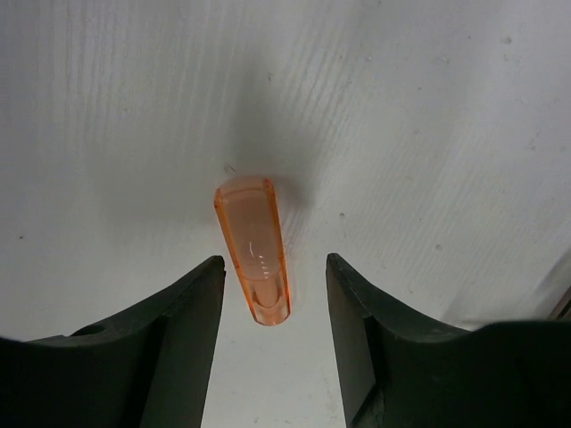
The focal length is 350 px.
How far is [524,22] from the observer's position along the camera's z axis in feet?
0.48

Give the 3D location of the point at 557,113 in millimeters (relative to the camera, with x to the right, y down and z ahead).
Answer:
(131, -50, 170)

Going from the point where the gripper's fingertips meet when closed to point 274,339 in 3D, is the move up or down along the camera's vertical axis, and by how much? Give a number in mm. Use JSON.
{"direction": "down", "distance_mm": 54}

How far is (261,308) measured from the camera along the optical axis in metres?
0.18

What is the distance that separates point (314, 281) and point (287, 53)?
11.6 cm

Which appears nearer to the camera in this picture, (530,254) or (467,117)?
(467,117)

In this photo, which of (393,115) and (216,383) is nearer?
(393,115)

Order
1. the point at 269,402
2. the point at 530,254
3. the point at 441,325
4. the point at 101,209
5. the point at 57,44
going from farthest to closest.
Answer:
the point at 269,402, the point at 530,254, the point at 101,209, the point at 57,44, the point at 441,325

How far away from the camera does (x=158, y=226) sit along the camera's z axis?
0.16 m

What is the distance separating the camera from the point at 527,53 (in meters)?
0.15

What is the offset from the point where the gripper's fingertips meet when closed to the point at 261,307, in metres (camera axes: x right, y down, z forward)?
(-0.008, 0.028, 0.033)

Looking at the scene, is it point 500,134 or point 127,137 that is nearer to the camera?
point 127,137

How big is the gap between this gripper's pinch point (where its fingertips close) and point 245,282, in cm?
3.1

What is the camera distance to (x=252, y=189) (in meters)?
0.15

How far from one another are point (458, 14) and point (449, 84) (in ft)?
0.09

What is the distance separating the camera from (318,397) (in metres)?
0.24

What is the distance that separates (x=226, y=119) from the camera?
14.6 centimetres

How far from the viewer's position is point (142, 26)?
12.6 centimetres

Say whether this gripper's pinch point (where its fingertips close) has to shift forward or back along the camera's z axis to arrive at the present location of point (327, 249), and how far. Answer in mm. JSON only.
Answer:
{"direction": "forward", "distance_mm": 37}

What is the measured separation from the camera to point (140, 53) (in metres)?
0.13

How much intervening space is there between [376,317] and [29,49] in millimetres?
146

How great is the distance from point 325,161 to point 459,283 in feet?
0.40

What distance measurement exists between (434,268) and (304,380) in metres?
0.11

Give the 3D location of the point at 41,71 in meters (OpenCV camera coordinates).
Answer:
(-0.090, -0.053, 0.128)

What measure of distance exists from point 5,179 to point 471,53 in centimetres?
20.2

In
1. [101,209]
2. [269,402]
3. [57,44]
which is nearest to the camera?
[57,44]

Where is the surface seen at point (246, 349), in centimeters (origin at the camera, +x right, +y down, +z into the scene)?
(-2.4, 8.0, 21.2)
